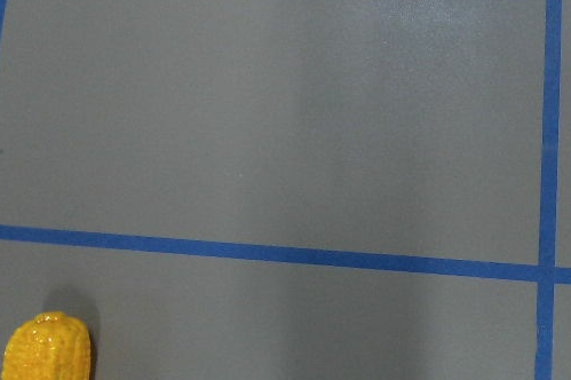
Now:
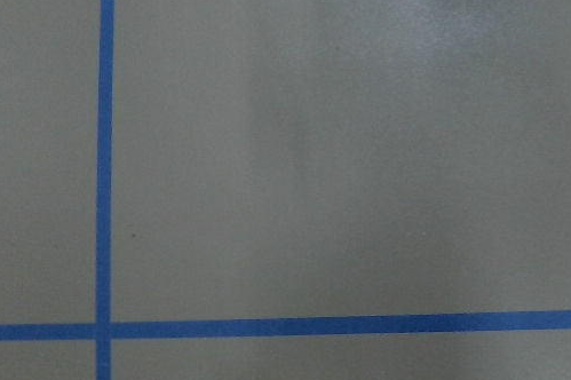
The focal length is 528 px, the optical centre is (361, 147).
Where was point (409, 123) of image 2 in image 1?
[244, 81]
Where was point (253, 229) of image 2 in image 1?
[102, 157]
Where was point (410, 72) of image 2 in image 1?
[252, 38]
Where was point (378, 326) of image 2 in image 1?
[192, 250]
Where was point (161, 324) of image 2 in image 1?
[15, 229]
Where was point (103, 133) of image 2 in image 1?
out of view
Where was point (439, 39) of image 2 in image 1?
[280, 13]
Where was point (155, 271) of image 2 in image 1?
[15, 184]
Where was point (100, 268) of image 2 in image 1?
out of view
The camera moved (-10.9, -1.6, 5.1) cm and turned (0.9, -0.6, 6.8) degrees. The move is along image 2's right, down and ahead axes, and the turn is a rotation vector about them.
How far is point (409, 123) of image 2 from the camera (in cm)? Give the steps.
In image 1: (244, 81)
Lens distortion: small
Without the rotation = (244, 81) rotated by (-0.9, 0.6, -6.8) degrees = (243, 103)
Disparity in x = 243 − 409 = -166 px
Pixels from centre = 243 − 361 = -118 px
Depth = (focal length × move right − pixels from centre × move ahead) ÷ disparity = (528 × (-10.9) − (-118) × 5.1) ÷ (-166) = (-5755.2 − (-601.8)) ÷ (-166) = -5153.4 ÷ (-166) = 31.0 cm
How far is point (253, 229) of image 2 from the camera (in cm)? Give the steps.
In image 1: (102, 157)
Lens distortion: small
Without the rotation = (102, 157) rotated by (-0.9, 0.6, -6.8) degrees = (112, 195)
Disparity in x = 112 − 253 = -141 px
Pixels from centre = 112 − 361 = -249 px
Depth = (focal length × move right − pixels from centre × move ahead) ÷ disparity = (528 × (-10.9) − (-249) × 5.1) ÷ (-141) = (-5755.2 − (-1269.9)) ÷ (-141) = -4485.3 ÷ (-141) = 31.8 cm
